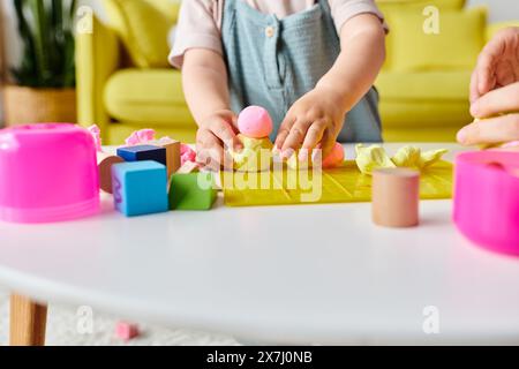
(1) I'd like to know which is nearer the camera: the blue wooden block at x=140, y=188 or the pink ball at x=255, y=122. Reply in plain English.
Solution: The blue wooden block is closest.
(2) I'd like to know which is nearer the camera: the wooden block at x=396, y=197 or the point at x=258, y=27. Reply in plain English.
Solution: The wooden block at x=396, y=197 is closest.
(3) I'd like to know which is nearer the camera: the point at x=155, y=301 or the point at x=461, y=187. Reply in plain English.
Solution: The point at x=155, y=301 is closest.
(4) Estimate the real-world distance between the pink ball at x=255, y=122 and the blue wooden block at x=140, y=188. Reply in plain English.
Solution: Close to 7.9 in.
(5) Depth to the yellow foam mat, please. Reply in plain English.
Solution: The depth is 32.7 in.
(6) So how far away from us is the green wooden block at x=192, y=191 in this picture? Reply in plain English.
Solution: Looks like 30.0 in.
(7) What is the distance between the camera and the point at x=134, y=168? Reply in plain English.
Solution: That's 29.1 in.
